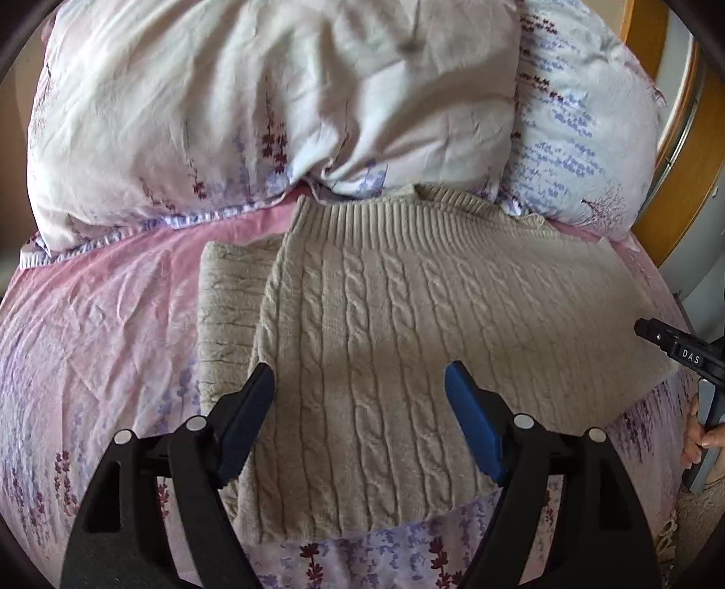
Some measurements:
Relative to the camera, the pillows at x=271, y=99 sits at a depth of 14.4 cm.
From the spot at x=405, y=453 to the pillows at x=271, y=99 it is 21.7 cm.
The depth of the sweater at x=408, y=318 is 15.6 cm.
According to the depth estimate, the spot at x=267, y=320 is 14.2 cm from the camera.
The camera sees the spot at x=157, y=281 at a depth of 17.3 cm.
